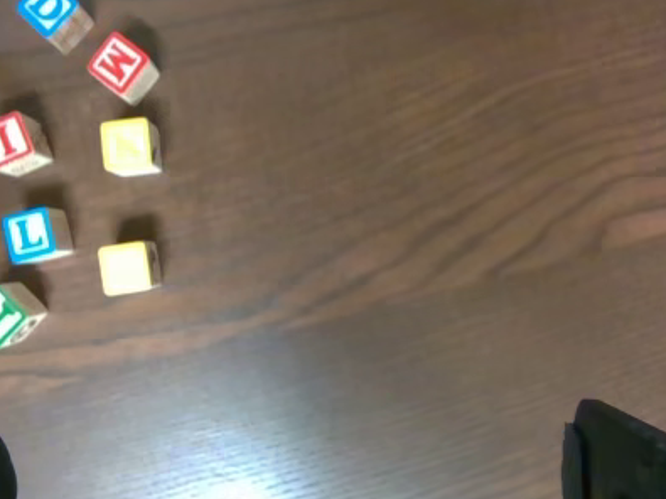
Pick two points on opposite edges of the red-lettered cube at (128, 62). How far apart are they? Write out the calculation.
Physical size ≈ 3.2 cm
Edges: (108, 88), (140, 49)
Size in the image = √((140 - 108)² + (88 - 49)²) = 50 px
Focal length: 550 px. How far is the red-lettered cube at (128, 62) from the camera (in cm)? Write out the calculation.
Distance = focal length · physical size / size in the image = 550 · 3.2 / 50 = 35.2 cm
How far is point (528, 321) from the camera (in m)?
0.367
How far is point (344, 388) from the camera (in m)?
0.373
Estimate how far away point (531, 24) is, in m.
0.365
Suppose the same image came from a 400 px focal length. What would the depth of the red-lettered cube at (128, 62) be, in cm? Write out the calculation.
Distance = focal length · physical size / size in the image = 400 · 3.2 / 50 = 25.6 cm
